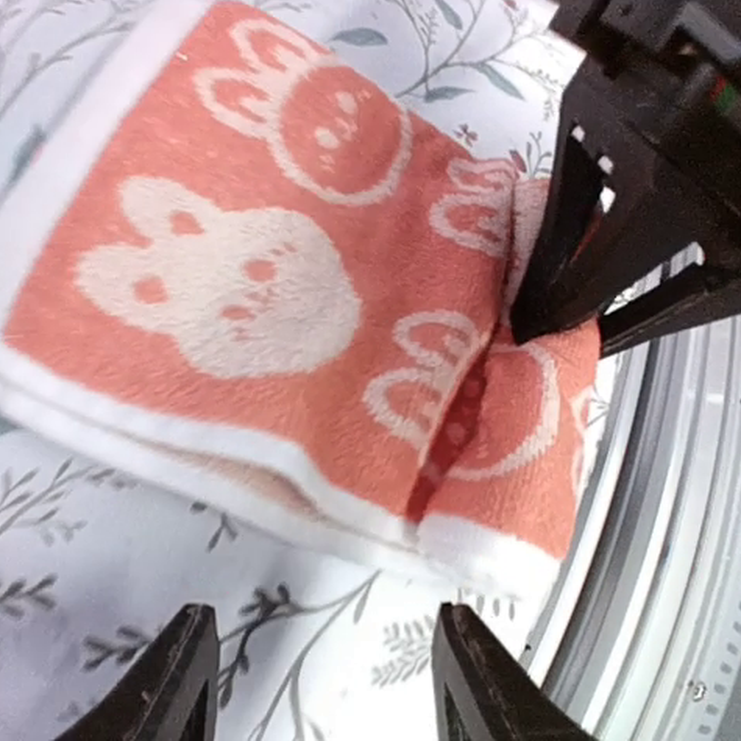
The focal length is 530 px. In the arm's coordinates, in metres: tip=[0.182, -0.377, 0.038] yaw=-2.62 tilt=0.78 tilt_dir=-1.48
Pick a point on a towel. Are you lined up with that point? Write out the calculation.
Towel: at (241, 287)
Where the gripper would land, going straight down: (276, 596)
Gap right in the image ≈ -0.013 m
Gap up in the image ≈ 0.076 m
Image right, in the arm's axes = (cos(yaw), sin(yaw)) = (cos(-2.62), sin(-2.62)) = (-0.867, -0.498)
Image up, in the arm's axes = (-sin(yaw), cos(yaw)) = (0.498, -0.867)
Move = gap right · image right + gap up · image up = -0.013 · (-0.867, -0.498) + 0.076 · (0.498, -0.867) = (0.049, -0.059) m
New position = tip + move = (0.182, -0.377) + (0.049, -0.059) = (0.231, -0.436) m
Length of the move = √(0.049² + (-0.059)²) = 0.077 m
Lined up (within 0.02 m)? 0.077 ≥ 0.02, so no
